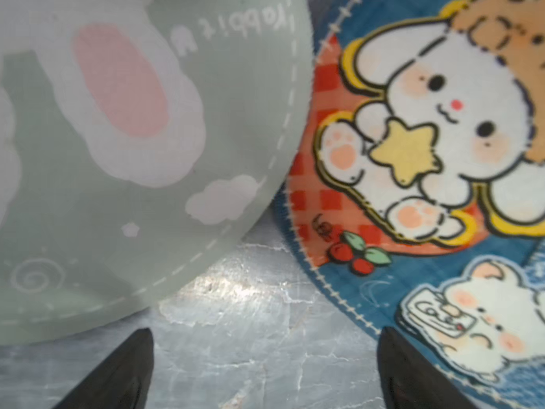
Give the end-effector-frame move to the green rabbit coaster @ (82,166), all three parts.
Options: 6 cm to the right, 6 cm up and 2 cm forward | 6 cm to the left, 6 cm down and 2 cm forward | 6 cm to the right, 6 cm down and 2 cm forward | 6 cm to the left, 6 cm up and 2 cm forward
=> 6 cm to the left, 6 cm up and 2 cm forward
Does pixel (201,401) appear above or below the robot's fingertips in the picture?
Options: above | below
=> below
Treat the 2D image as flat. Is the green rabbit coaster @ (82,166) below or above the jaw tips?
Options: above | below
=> above
